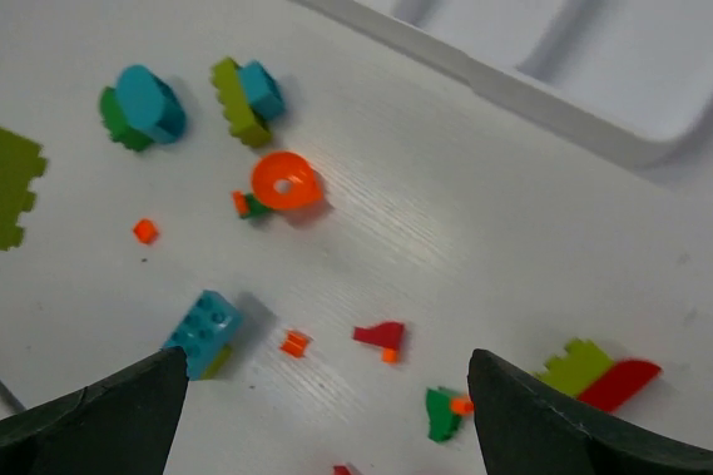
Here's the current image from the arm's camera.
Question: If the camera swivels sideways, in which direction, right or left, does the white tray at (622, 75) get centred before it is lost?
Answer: right

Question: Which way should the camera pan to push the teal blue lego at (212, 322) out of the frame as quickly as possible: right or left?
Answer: right

